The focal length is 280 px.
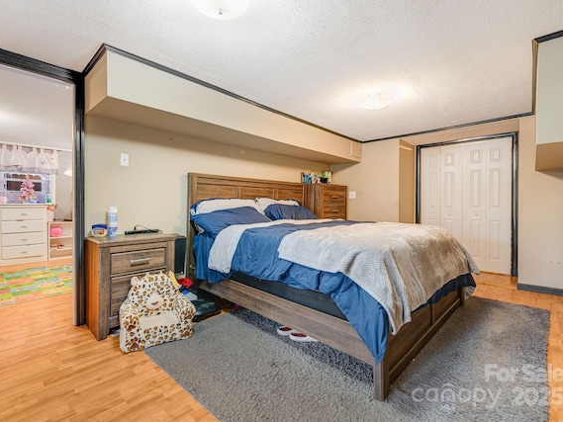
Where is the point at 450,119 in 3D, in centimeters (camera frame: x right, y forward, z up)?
(211, 363, 115)

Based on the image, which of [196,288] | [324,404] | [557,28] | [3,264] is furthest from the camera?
[3,264]

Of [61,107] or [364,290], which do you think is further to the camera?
[61,107]

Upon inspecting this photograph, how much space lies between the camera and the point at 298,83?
2604mm

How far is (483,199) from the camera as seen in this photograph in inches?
172

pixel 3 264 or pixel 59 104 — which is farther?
pixel 3 264

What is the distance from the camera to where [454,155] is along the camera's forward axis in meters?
4.60

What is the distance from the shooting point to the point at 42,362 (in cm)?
178

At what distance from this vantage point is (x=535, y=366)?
6.12 ft

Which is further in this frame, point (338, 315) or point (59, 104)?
point (59, 104)

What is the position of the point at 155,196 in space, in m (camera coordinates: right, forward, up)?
(-1.27, 2.80, 0.15)

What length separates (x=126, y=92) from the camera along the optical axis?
2028 mm

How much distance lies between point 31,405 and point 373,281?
1.88 m

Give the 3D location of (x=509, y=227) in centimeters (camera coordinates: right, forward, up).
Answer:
(323, 416, -24)

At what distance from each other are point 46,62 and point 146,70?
2.66 ft

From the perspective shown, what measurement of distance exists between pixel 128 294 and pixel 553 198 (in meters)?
4.57

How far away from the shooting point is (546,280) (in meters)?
3.44

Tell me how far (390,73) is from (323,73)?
568 millimetres

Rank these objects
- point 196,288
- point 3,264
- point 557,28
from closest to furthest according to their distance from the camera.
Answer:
1. point 557,28
2. point 196,288
3. point 3,264

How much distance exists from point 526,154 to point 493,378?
297 centimetres

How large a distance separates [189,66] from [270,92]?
0.83 meters

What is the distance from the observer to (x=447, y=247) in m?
2.42

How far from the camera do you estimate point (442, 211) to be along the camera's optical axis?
15.5 ft
